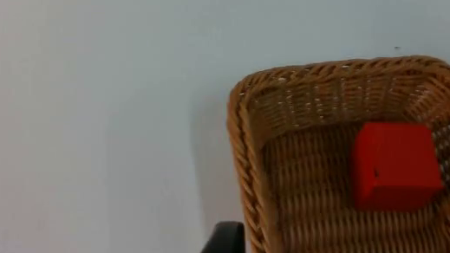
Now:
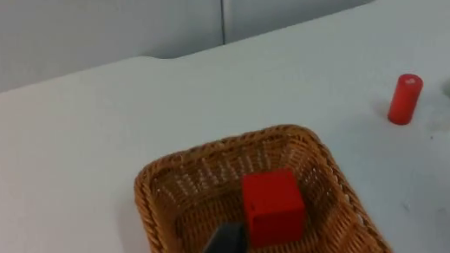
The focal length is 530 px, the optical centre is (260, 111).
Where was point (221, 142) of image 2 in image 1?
[344, 65]
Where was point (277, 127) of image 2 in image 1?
[418, 59]
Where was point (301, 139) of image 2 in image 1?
[445, 82]
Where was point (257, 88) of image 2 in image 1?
out of view
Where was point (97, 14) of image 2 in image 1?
out of view
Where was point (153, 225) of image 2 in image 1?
[248, 167]
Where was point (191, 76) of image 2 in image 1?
out of view
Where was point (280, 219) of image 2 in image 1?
[404, 192]
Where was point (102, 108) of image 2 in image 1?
out of view
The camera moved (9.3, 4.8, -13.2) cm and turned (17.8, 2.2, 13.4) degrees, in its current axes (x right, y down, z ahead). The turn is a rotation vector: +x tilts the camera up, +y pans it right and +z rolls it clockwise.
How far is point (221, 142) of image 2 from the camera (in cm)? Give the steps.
Same point in image 1: (344, 65)
Lens distortion: small
Without the rotation = (344, 65) rotated by (-17.8, -2.2, -13.4) degrees = (331, 214)
Shift in x = 331 - 221 = 110 px
Pixels from centre = 331 - 260 = 71 px
Depth = (focal length * move right - pixels from centre * move ahead) / shift = (530 * 9.3 - 71 * (-13.2)) / 110 = (4929 - (-937.2)) / 110 = 5866.2 / 110 = 53.3 cm
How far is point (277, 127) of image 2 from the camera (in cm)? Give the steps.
Same point in image 1: (418, 59)
Lens distortion: small
Without the rotation = (418, 59) rotated by (-17.8, -2.2, -13.4) degrees = (400, 190)
Shift in x = 400 - 277 = 123 px
Pixels from centre = 400 - 260 = 140 px
Depth = (focal length * move right - pixels from centre * move ahead) / shift = (530 * 9.3 - 140 * (-13.2)) / 123 = (4929 - (-1848)) / 123 = 6777 / 123 = 55.1 cm
